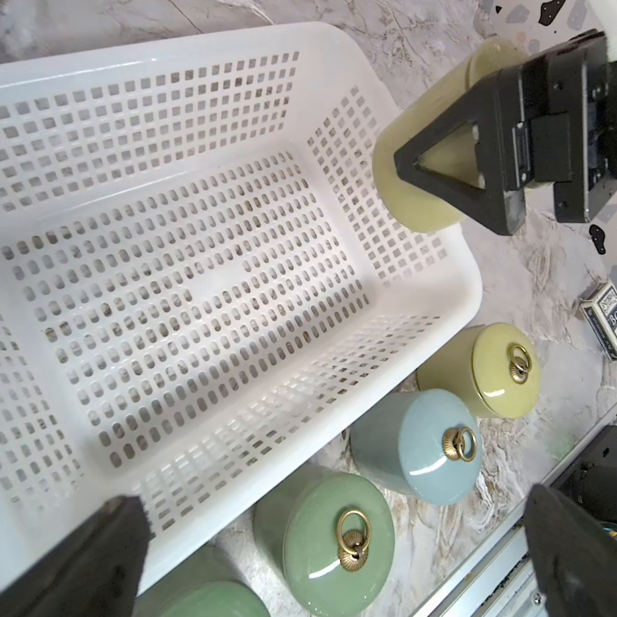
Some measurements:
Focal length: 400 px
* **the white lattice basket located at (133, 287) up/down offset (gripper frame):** Down 5.4 cm
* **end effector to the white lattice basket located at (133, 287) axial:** 21.6 cm
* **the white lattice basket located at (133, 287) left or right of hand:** Left
